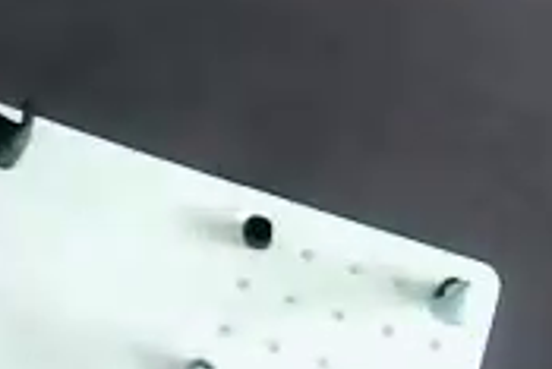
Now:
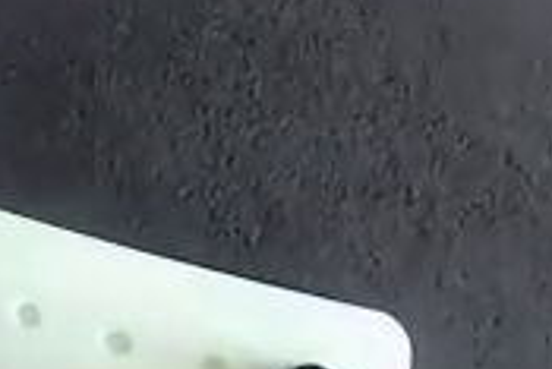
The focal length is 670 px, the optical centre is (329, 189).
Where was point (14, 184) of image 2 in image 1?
[294, 189]
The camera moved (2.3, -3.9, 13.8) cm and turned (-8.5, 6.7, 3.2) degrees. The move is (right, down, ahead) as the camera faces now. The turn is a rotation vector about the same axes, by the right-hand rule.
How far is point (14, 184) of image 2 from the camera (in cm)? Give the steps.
In image 1: (294, 189)
Lens distortion: too large to triangulate
Depth by eye ≈ 14.1 cm
